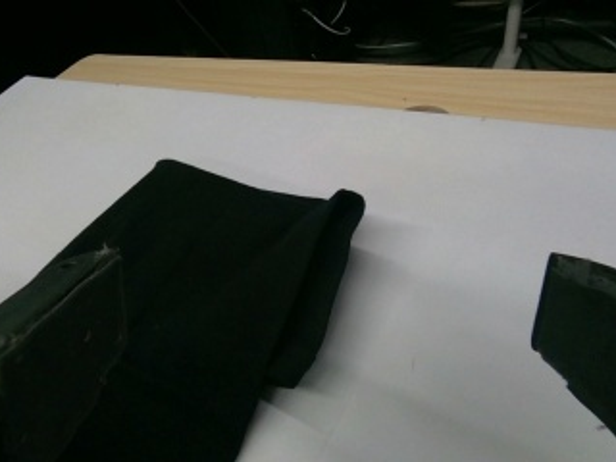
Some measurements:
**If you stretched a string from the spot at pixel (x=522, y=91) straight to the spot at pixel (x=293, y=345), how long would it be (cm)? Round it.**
around 28 cm

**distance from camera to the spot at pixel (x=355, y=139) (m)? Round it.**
around 0.31 m

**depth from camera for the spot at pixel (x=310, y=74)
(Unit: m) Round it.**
around 0.43 m

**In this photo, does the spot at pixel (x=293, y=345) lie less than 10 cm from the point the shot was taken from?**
no

